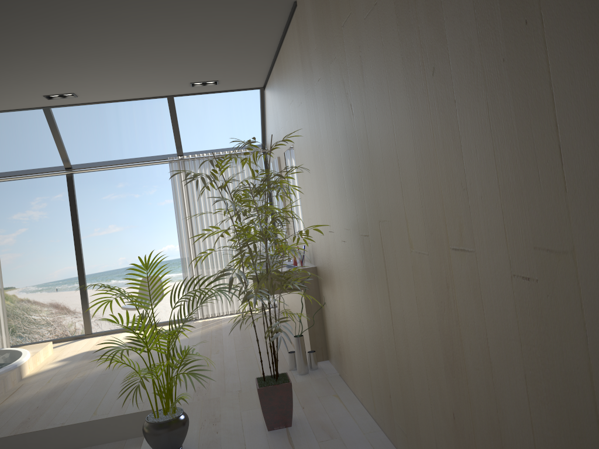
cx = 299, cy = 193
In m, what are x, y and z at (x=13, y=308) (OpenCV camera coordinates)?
(-8.13, 3.28, 14.69)

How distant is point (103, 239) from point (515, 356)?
16119 millimetres

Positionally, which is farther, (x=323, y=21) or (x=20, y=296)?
(x=20, y=296)

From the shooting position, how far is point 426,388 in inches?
83.7

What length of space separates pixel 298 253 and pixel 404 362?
3.15ft

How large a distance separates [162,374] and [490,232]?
2.24 metres

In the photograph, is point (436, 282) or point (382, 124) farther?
point (382, 124)

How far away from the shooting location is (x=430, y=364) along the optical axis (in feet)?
6.72

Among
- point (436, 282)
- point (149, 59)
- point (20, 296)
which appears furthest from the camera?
point (20, 296)

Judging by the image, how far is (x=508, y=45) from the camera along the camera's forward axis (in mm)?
1278

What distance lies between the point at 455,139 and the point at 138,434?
125 inches

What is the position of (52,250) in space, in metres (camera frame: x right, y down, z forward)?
(-7.36, 1.70, 15.42)

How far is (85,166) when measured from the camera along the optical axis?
6.49 metres

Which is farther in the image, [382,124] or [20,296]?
[20,296]

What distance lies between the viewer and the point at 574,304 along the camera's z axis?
115 centimetres

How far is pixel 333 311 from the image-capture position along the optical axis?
379 cm

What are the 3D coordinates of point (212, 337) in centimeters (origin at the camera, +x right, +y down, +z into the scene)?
(-95, 155, 560)

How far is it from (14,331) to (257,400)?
13795mm

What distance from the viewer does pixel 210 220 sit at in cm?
662

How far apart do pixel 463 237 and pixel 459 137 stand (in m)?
0.31

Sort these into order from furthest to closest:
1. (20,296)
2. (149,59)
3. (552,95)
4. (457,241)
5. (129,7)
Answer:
1. (20,296)
2. (149,59)
3. (129,7)
4. (457,241)
5. (552,95)

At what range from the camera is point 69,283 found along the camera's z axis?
1558 centimetres

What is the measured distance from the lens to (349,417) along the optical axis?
10.1 ft
